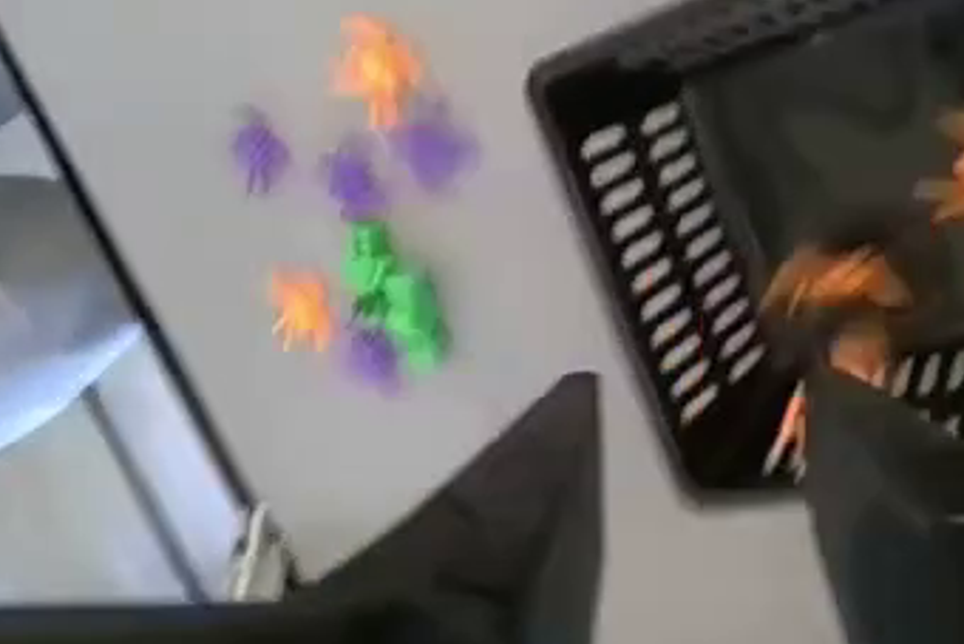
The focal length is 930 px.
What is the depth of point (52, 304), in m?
0.67
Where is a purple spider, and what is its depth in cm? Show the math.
Location: (262, 154)
Opposite edges: (247, 116), (274, 184)
Apparent size = √((274 − 247)² + (184 − 116)²) = 73 px
Physical size ≈ 2.6 cm
Depth = focal length × physical size / apparent size = 930 × 2.6 / 73 = 33.1 cm
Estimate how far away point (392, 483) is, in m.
0.34
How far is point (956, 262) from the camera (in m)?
0.22
